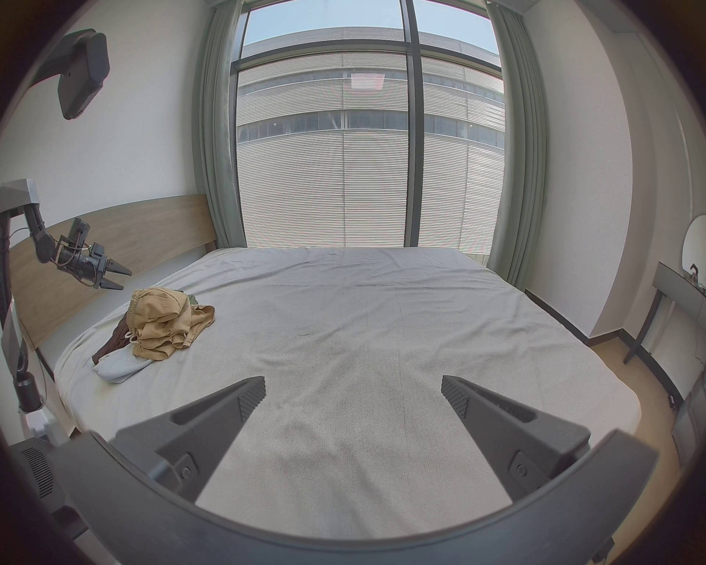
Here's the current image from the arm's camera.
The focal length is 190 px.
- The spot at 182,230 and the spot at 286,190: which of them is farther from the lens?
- The spot at 286,190
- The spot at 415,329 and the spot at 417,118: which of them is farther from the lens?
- The spot at 417,118
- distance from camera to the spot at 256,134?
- 119.1 cm
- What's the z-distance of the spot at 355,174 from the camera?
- 133.5 cm
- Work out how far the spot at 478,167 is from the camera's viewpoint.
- 115.9 cm
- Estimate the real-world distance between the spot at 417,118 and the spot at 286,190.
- 111.1 cm
